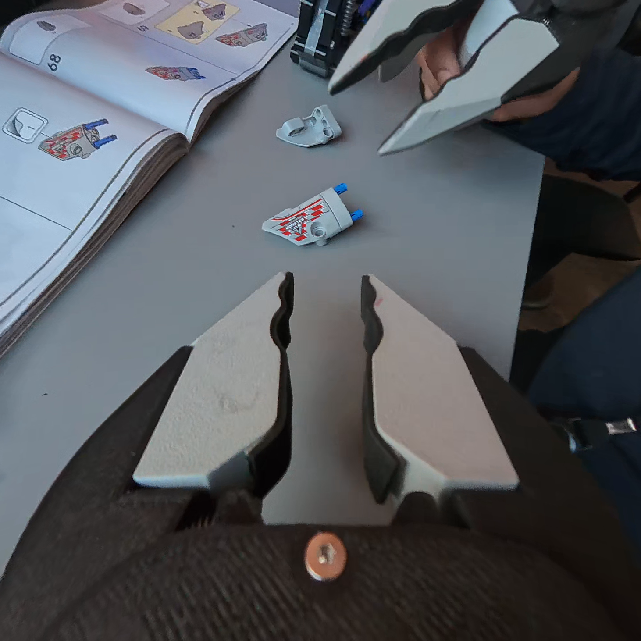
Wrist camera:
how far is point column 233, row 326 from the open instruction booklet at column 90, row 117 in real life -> 16.6 cm
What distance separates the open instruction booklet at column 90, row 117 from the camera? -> 18.5 cm
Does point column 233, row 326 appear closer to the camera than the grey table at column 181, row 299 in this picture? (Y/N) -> Y
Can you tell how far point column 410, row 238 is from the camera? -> 22.1 cm
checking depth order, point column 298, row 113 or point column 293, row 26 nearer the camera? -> point column 298, row 113
